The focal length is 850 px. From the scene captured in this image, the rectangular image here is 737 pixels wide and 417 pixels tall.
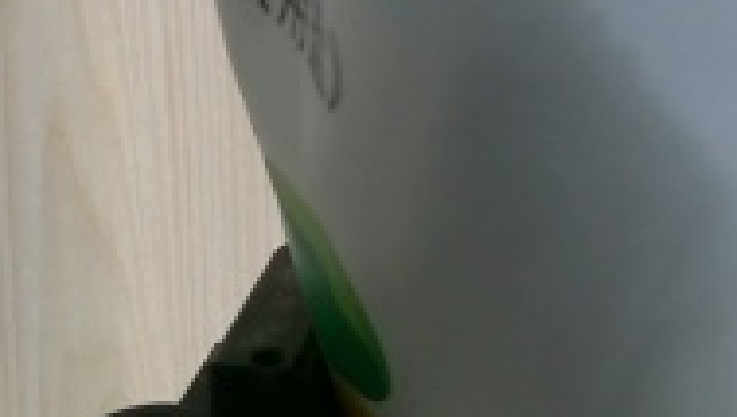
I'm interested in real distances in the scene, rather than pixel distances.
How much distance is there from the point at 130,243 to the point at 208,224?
0.042m

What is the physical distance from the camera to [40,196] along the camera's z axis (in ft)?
0.673

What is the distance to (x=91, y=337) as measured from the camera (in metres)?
0.223

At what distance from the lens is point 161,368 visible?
0.831 feet

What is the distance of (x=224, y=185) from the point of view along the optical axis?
0.941 ft

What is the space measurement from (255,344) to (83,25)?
0.158 metres

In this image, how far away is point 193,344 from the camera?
271mm

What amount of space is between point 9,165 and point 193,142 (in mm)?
78

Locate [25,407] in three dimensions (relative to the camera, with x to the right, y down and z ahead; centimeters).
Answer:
(-7.7, 4.6, 20.1)

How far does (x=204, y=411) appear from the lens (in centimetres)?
7.8

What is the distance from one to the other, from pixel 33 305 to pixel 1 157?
0.113 ft

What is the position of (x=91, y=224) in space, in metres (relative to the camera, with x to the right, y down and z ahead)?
(-0.069, 0.004, 0.222)

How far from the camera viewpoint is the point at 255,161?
0.309m

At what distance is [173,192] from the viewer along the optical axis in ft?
0.847

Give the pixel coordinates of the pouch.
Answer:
[614,161]
